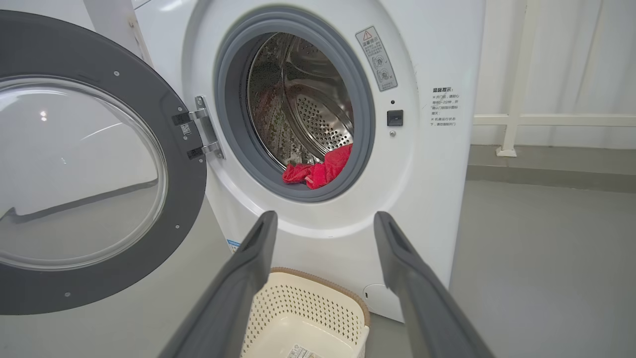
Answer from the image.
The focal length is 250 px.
<question>If I'm looking through this camera, how far away is the spot at pixel <261, 327>?
A. 23 inches B. 13 inches C. 40 inches</question>
<answer>A</answer>
<question>In this picture, how far from the camera is the spot at pixel <304, 338>?
A. 11 inches B. 44 inches C. 22 inches</question>
<answer>C</answer>
<question>Now determine: the spot at pixel <352, 224> or the spot at pixel <565, 239>, which is farther from the camera?
A. the spot at pixel <565, 239> B. the spot at pixel <352, 224></question>
<answer>A</answer>
<question>Tell me the distance between the spot at pixel <208, 108> and the spot at pixel <565, 239>.
A. 19 inches B. 40 inches C. 27 inches D. 57 inches</question>
<answer>B</answer>
<question>camera to the spot at pixel <477, 34> longer than camera to the spot at pixel <208, 108>?
A. No B. Yes</question>
<answer>A</answer>
